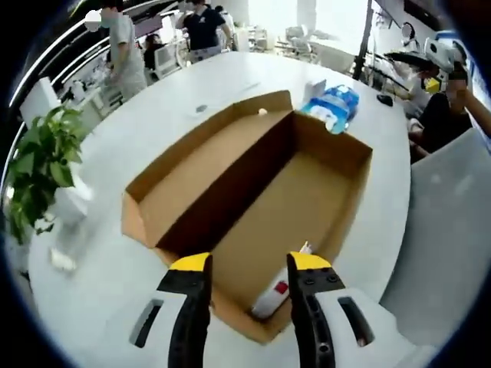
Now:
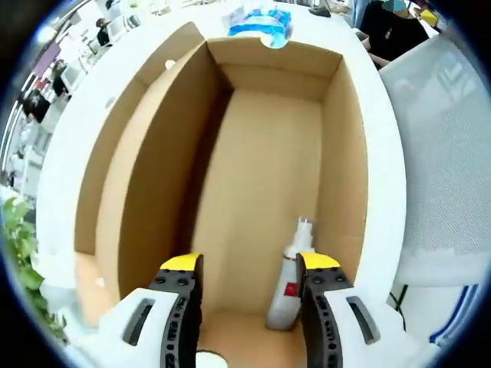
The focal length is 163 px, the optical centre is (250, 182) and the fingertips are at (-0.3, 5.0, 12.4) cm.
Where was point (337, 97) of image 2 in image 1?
[359, 178]
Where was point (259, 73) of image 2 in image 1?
[318, 145]
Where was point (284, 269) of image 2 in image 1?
[281, 272]
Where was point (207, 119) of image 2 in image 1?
[273, 163]
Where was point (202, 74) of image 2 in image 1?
[282, 132]
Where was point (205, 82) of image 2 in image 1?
[281, 138]
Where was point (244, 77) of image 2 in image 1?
[308, 144]
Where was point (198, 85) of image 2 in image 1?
[277, 139]
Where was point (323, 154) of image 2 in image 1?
[337, 215]
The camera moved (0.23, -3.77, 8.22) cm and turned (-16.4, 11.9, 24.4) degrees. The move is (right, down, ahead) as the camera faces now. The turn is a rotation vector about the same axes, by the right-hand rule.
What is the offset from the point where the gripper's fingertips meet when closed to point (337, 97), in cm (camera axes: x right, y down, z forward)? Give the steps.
Match in image 1: (359, 178)
Lens distortion: too large to triangulate
Depth ≈ 13.3 cm
Right of the camera ≈ 8.9 cm
Down from the camera ≈ -8.7 cm
From the fingertips = (right, down, depth) - fingertips = (8.9, -8.7, 13.3) - (-0.3, 5.0, 12.4) = (9.2, -13.7, 0.9) cm
Would closing now pinch that exact spot? no
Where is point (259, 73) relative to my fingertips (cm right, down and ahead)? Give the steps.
Match in image 1: (318, 145)
Lens distortion: too large to triangulate
Depth ≈ 16.7 cm
Right of the camera ≈ 1.1 cm
Down from the camera ≈ -13.4 cm
From the fingertips = (right, down, depth) - fingertips = (1.1, -13.4, 16.7) - (-0.3, 5.0, 12.4) = (1.4, -18.4, 4.3) cm
Would closing now pinch that exact spot? no
